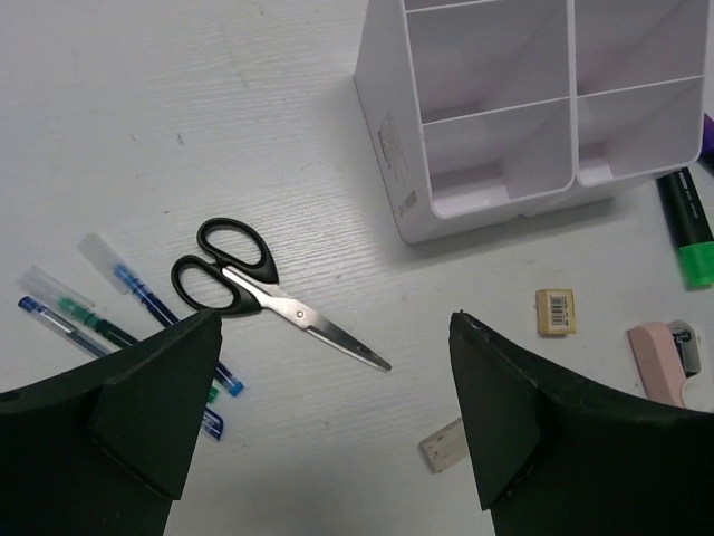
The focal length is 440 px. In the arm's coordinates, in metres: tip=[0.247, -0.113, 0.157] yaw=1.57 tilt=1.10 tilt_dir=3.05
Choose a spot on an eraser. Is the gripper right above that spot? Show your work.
Eraser: pixel (555, 309)
Where the gripper would land: (303, 342)
Offset right in the picture: about 0.177 m
Offset up in the picture: about 0.024 m
Picture right, in the arm's axes = (cos(yaw), sin(yaw)) = (cos(1.57), sin(1.57)) = (0.001, 1.000)
Picture up, in the arm's axes = (-sin(yaw), cos(yaw)) = (-1.000, 0.001)
Move = offset right * picture right + offset up * picture up = 0.177 * (0.001, 1.000) + 0.024 * (-1.000, 0.001) = (-0.024, 0.177) m
Target = tip + move = (0.247, -0.113) + (-0.024, 0.177) = (0.223, 0.064) m
Distance to move = sqrt((-0.024)^2 + 0.177^2) = 0.179 m
Lined up (within 0.02 m)? 0.179 >= 0.02, so no
